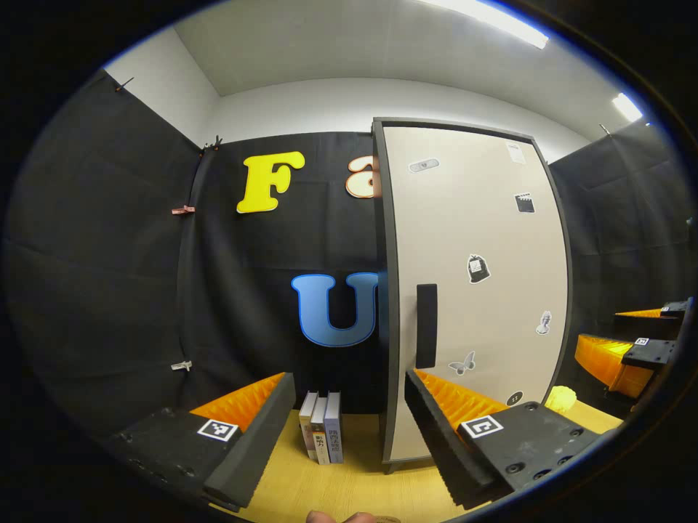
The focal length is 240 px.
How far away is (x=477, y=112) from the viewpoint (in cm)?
95.8

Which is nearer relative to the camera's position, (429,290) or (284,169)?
(429,290)

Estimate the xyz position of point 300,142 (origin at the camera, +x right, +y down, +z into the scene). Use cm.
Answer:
(-22.1, -62.6, 92.4)

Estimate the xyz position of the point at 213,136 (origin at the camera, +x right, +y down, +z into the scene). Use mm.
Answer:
(-761, -801, 965)

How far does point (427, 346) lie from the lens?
1.068 ft

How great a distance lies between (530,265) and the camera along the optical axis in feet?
1.11

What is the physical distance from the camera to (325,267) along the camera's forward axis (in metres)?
0.82

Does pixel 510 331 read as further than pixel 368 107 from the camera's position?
No

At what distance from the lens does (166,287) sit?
687 mm

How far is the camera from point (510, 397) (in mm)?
310

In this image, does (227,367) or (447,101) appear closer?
(227,367)

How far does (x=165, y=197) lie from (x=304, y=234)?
0.62m

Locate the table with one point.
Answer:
(347, 487)

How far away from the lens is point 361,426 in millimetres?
640

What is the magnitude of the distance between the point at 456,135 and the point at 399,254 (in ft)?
1.04

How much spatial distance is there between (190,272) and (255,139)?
763 mm

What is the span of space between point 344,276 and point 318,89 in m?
1.26

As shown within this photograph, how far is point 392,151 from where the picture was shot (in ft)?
1.24
